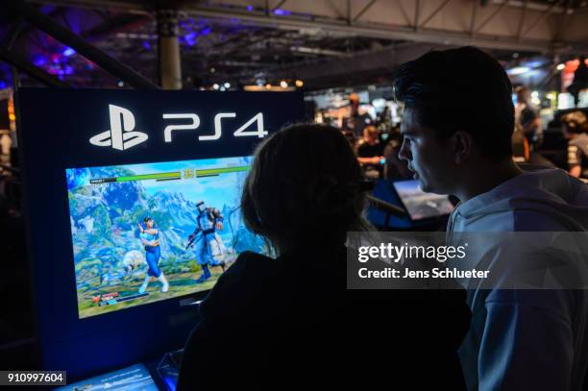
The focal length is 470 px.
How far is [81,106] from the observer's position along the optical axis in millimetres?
1354

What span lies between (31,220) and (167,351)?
62 centimetres

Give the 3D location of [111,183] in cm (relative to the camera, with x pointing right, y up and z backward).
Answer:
(-53, 3, -138)

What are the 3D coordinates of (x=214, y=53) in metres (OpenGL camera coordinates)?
(-2.38, 4.28, -14.09)

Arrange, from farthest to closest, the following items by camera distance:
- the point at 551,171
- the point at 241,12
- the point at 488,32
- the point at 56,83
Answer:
the point at 488,32 > the point at 241,12 > the point at 56,83 > the point at 551,171

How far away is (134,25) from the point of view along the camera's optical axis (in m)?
8.70

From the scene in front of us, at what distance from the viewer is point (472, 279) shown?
36.5 inches

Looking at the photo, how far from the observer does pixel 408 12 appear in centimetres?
823

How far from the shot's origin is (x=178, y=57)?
6395mm

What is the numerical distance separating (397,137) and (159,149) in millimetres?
5156

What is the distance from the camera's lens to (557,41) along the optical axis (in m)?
11.3

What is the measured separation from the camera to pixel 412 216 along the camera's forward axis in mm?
3688

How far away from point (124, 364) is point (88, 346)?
146mm

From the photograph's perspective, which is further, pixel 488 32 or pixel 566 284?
pixel 488 32

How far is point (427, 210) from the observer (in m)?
3.75

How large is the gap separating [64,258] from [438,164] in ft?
3.39

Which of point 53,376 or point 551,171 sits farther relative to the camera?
point 53,376

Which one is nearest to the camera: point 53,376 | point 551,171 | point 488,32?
point 551,171

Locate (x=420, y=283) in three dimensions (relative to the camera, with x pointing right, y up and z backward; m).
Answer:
(0.27, -0.19, -1.01)

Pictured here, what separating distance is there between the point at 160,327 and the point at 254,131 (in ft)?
2.45

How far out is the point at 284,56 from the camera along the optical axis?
15883mm

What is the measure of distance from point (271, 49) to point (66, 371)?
1325 cm
